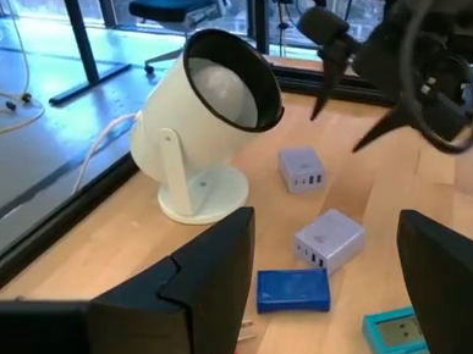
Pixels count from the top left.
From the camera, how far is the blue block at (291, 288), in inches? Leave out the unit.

13.2

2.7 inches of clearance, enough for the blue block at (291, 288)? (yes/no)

Yes

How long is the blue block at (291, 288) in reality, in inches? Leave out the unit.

2.4

